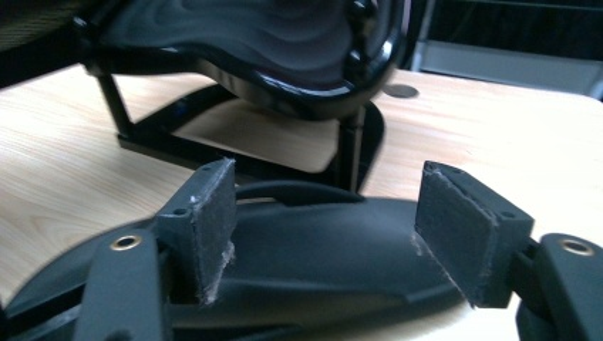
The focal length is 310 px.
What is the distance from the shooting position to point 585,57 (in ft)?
4.49

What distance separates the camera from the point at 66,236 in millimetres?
239

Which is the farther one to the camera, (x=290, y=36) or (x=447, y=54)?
(x=447, y=54)

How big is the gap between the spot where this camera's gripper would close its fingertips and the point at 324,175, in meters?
0.16

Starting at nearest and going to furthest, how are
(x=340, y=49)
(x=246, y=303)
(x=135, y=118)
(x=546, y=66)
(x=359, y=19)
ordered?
(x=246, y=303)
(x=359, y=19)
(x=340, y=49)
(x=135, y=118)
(x=546, y=66)

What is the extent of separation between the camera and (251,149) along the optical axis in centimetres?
32.7

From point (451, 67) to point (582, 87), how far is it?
553 mm

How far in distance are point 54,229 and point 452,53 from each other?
174.5 centimetres

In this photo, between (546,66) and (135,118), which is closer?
(135,118)

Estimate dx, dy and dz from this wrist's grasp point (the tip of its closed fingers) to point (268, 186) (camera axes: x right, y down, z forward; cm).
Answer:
(-3.1, 0.4, 9.2)

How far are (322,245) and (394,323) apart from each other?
0.200 ft

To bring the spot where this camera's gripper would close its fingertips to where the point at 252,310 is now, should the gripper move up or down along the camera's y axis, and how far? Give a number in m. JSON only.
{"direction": "down", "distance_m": 0.060}

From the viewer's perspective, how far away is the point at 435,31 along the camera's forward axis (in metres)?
1.56

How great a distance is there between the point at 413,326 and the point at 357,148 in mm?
117

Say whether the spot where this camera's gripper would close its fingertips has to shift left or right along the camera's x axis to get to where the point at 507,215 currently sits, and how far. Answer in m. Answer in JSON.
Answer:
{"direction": "right", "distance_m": 0.039}

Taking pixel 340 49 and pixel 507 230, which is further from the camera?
pixel 340 49

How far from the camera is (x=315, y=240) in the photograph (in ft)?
0.67

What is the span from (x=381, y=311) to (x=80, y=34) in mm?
321

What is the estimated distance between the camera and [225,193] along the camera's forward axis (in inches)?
3.63

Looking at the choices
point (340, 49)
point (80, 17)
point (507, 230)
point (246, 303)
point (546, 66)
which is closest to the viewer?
point (507, 230)

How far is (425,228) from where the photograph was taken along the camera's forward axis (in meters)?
0.10

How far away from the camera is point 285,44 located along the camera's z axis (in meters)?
0.23

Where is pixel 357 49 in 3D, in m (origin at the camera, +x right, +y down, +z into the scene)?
(0.033, -0.071, 0.180)

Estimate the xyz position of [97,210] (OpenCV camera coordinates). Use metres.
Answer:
(-0.172, 0.035, 0.260)

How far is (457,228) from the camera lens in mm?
83

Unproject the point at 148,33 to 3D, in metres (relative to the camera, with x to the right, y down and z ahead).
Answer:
(-0.124, -0.111, 0.249)

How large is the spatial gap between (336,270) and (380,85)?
116mm
